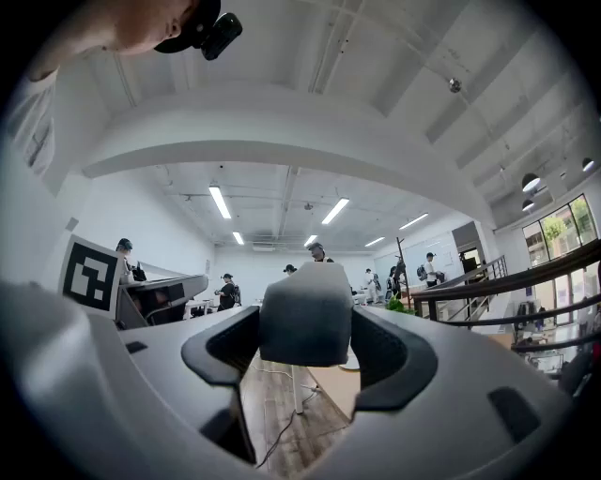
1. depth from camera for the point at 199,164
231.9 cm
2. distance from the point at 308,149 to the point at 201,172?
282.1 cm
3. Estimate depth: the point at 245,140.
88.5 cm
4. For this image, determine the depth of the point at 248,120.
97.3 cm
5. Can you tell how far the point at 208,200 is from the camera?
342.3 cm
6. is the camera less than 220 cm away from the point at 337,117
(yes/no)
Yes
